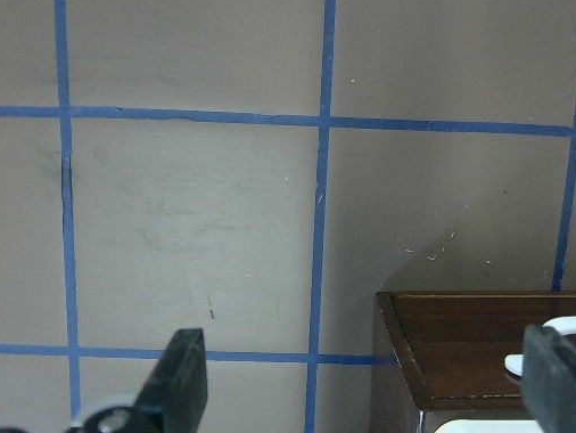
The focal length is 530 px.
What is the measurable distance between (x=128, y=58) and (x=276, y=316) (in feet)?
0.912

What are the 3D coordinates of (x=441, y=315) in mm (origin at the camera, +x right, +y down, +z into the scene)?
(134, 86, 460)

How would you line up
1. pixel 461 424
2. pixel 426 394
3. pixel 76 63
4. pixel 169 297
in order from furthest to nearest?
pixel 169 297 → pixel 76 63 → pixel 426 394 → pixel 461 424

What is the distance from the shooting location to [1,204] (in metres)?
0.521

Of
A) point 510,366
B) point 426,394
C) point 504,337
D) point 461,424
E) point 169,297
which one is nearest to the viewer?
point 461,424

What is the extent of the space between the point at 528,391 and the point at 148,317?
17.72 inches

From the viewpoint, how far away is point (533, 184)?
0.494 m

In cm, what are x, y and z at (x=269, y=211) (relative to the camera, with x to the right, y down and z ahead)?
(-1.8, -0.5, 51.0)

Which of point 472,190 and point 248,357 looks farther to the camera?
point 248,357

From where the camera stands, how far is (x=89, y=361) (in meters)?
0.548

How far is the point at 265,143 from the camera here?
0.498m

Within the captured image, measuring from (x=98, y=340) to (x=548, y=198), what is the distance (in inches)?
18.13

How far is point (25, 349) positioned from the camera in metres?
0.549

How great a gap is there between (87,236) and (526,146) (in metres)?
0.426

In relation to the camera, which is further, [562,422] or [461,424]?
[461,424]

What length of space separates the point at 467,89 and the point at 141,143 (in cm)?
30.6

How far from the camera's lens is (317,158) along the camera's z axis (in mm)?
498

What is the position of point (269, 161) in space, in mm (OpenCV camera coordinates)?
(-17, -52, 501)

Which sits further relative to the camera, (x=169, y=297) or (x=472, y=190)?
(x=169, y=297)

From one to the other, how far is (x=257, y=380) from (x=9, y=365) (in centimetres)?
24.7

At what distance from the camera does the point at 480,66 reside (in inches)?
18.69

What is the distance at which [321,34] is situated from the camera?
18.75 inches

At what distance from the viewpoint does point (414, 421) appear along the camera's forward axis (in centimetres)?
32.4
